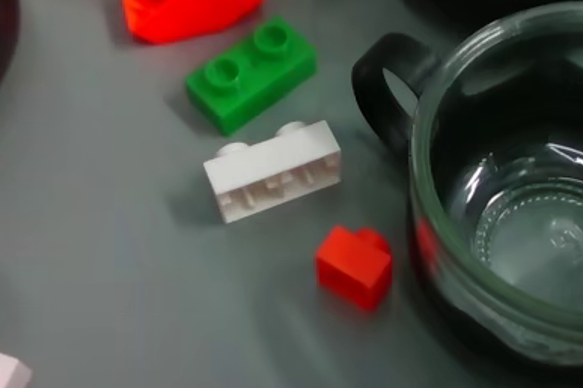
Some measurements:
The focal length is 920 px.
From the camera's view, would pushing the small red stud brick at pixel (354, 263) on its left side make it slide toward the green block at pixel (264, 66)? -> no
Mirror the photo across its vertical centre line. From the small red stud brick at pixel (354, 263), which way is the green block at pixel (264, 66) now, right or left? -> right
